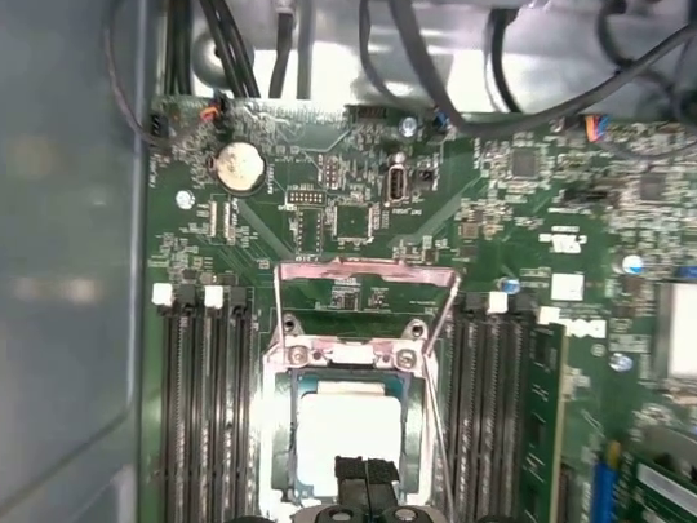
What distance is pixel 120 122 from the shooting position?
0.199 metres

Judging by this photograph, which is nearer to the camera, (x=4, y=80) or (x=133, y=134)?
(x=4, y=80)

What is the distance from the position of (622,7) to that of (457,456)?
22.4cm

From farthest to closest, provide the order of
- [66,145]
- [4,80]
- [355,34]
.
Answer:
[355,34] > [66,145] > [4,80]

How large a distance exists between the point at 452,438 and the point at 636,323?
3.89 inches

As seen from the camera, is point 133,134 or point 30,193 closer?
point 30,193

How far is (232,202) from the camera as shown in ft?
0.730

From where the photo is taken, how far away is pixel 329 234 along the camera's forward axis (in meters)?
0.225

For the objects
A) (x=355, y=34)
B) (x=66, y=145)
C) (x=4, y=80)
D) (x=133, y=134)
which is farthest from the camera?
(x=355, y=34)

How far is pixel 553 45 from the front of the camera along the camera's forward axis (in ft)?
0.800

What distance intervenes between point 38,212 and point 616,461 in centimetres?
24.0

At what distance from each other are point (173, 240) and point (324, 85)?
99 mm

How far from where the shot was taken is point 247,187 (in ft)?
0.710

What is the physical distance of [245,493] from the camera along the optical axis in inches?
8.69

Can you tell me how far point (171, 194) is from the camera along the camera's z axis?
0.221 metres

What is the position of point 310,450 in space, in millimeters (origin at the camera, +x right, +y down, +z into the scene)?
(-16, 81, 216)

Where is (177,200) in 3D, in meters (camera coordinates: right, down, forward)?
(-0.074, -0.026, 0.220)

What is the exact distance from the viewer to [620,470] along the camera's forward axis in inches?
8.45

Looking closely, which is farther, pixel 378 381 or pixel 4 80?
pixel 378 381

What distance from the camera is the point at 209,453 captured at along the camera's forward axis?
21.8cm

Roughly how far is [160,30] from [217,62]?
0.029 metres

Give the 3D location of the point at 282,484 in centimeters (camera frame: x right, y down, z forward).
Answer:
(-2.9, 9.8, 21.9)

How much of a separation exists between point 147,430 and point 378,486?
12.8 centimetres
